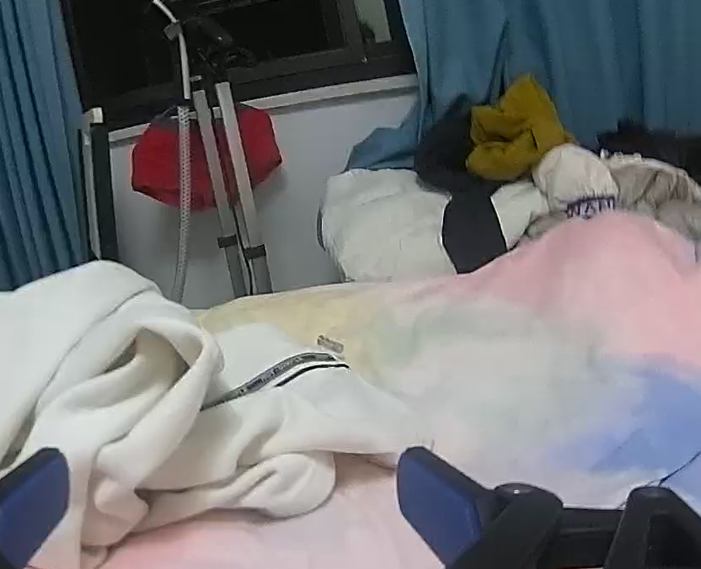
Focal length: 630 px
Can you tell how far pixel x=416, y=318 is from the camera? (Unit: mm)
673 mm
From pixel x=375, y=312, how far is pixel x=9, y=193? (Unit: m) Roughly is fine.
1.59 m
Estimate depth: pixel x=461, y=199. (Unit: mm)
1336 mm
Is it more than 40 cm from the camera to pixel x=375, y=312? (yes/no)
Yes
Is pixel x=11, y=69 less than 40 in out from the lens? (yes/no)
No
